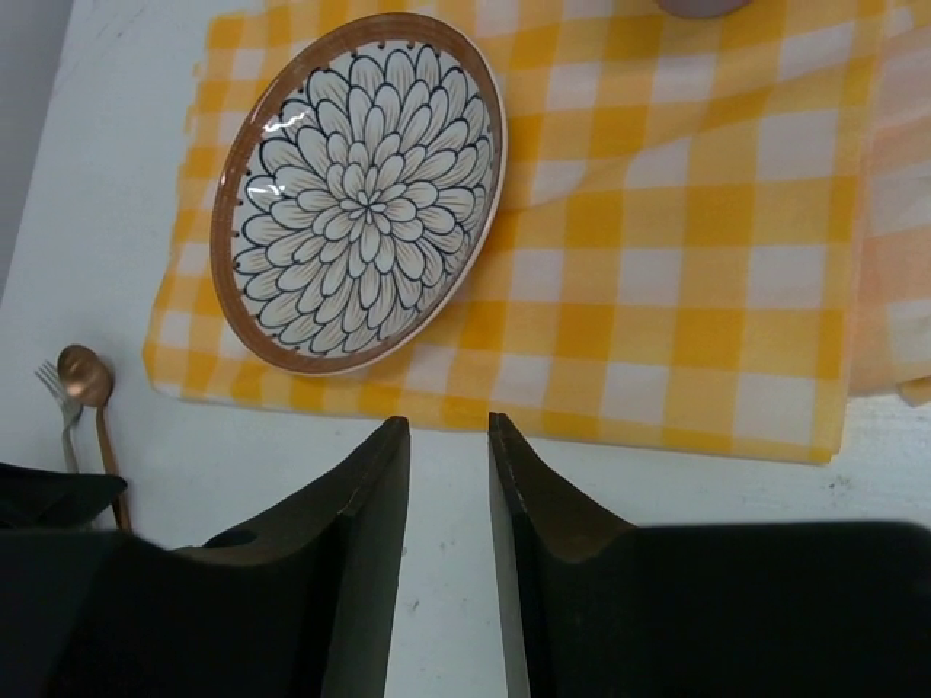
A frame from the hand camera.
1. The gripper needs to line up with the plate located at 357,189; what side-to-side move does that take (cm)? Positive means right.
-6.0
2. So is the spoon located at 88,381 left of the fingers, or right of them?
left
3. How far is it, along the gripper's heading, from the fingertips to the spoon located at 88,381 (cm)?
18.7
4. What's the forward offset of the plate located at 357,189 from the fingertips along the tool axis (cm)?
21.4
